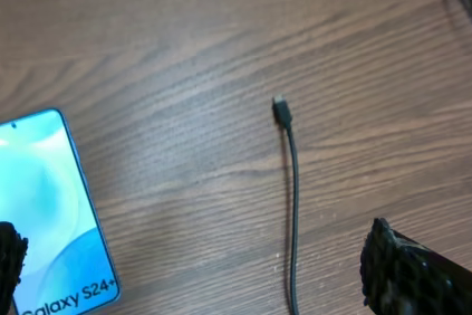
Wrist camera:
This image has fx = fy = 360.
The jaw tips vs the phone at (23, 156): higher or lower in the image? Lower.
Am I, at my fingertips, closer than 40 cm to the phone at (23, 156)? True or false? True.
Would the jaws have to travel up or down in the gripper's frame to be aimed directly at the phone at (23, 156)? Down.
